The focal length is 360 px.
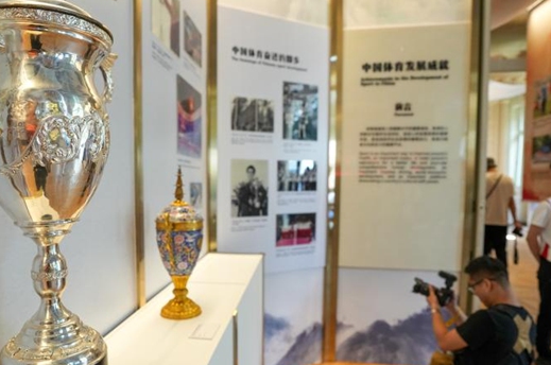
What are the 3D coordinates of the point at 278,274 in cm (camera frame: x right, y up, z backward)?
(0, -62, -241)

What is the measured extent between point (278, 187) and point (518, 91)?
1044 centimetres

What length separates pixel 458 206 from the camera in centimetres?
272

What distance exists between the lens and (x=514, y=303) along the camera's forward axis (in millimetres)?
1832

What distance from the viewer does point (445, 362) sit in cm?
203

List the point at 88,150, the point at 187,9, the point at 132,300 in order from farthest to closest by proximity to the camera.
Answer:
the point at 187,9 > the point at 132,300 > the point at 88,150

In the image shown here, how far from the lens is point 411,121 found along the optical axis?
2713 millimetres

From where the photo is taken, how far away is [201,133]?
6.31 ft

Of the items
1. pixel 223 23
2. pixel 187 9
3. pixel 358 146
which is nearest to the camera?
pixel 187 9

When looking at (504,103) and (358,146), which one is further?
(504,103)

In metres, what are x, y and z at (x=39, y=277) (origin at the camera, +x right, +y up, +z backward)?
(-0.32, -0.13, -0.43)

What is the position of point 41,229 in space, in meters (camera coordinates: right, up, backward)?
(-0.31, -0.06, -0.43)

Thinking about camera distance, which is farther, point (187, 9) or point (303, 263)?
point (303, 263)

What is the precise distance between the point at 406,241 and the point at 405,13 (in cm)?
158

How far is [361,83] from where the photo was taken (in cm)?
269

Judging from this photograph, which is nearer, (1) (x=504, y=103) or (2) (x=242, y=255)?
(2) (x=242, y=255)

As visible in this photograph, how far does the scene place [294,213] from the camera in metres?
2.47

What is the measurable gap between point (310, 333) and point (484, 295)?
3.89 ft

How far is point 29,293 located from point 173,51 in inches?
46.0

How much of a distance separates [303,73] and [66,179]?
2.26 meters

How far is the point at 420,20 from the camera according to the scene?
2.70 meters

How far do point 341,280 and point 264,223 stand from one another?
79 cm

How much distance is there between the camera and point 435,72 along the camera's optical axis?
2.72 metres
